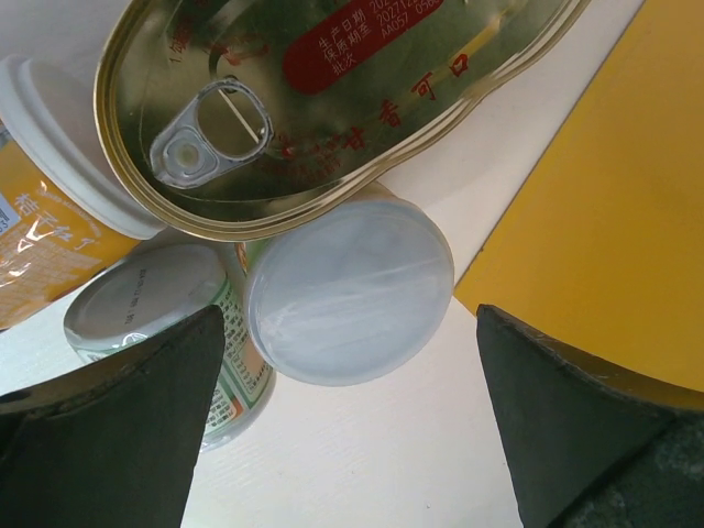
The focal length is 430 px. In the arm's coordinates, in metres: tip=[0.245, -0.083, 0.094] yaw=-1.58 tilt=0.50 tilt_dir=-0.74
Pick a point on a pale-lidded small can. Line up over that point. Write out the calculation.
Pale-lidded small can: pixel (350, 290)
Spot straight below the gripper: (348, 318)
Offset right in the picture: about 0.001 m
Offset up in the picture: about 0.011 m
Picture right, in the arm's axes = (cos(yaw), sin(yaw)) = (cos(-1.58), sin(-1.58)) = (-0.009, -1.000)
Picture up, in the arm's axes = (-sin(yaw), cos(yaw)) = (1.000, -0.009)
Move = offset right * picture right + offset up * picture up = 0.001 * (-0.009, -1.000) + 0.011 * (1.000, -0.009) = (0.011, -0.001) m
Goal = tip + move = (0.245, -0.083) + (0.011, -0.001) = (0.256, -0.084) m
Length of the move = sqrt(0.011^2 + (-0.001)^2) = 0.011 m
Lined up before the move (within 0.02 m)? 0.011 < 0.02, so yes
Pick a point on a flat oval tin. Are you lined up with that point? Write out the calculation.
Flat oval tin: pixel (331, 99)
Spot straight below the gripper: (348, 318)
Offset right in the picture: about -0.003 m
Offset up in the picture: about 0.072 m
Picture right, in the arm's axes = (cos(yaw), sin(yaw)) = (cos(-1.58), sin(-1.58)) = (-0.009, -1.000)
Picture up, in the arm's axes = (-sin(yaw), cos(yaw)) = (1.000, -0.009)
Move = offset right * picture right + offset up * picture up = -0.003 * (-0.009, -1.000) + 0.072 * (1.000, -0.009) = (0.072, 0.002) m
Goal = tip + move = (0.245, -0.083) + (0.072, 0.002) = (0.317, -0.081) m
Length of the move = sqrt(0.072^2 + 0.002^2) = 0.072 m
Lined up (within 0.02 m)? 0.072 >= 0.02, so no
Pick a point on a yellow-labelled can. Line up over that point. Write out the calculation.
Yellow-labelled can: pixel (44, 220)
Spot straight below the gripper: (348, 318)
Offset right in the picture: about -0.084 m
Offset up in the picture: about 0.042 m
Picture right, in the arm's axes = (cos(yaw), sin(yaw)) = (cos(-1.58), sin(-1.58)) = (-0.009, -1.000)
Picture up, in the arm's axes = (-sin(yaw), cos(yaw)) = (1.000, -0.009)
Move = offset right * picture right + offset up * picture up = -0.084 * (-0.009, -1.000) + 0.042 * (1.000, -0.009) = (0.043, 0.084) m
Goal = tip + move = (0.245, -0.083) + (0.043, 0.084) = (0.288, 0.001) m
Length of the move = sqrt(0.043^2 + 0.084^2) = 0.094 m
Lined up before the move (within 0.02 m)? 0.094 >= 0.02, so no
